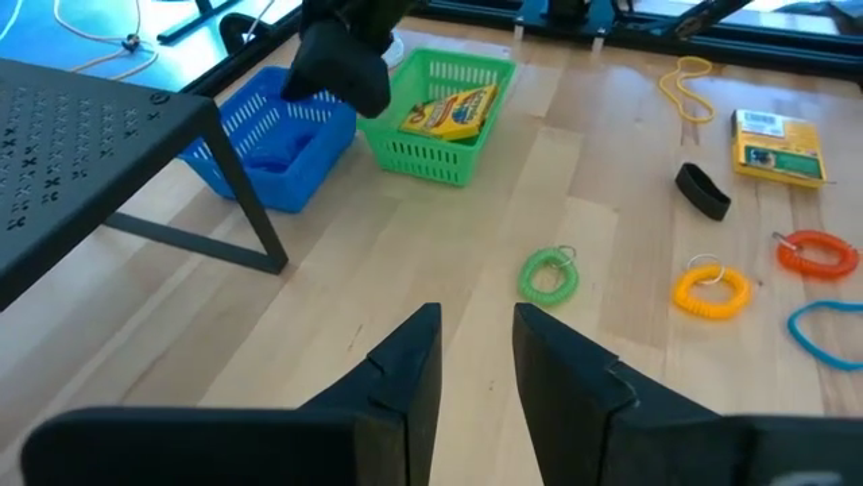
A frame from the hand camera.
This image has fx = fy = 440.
Figure out the distance from the fingertips to the blue basket near (291,137). In mm, please. A rough figure will do. Leave out the unit.
Answer: 415
Quick check: fingertips to the orange coil near (811,238), along the approach axis, how far (mm)? A rough figure will do. Leave out the unit.
Answer: 240
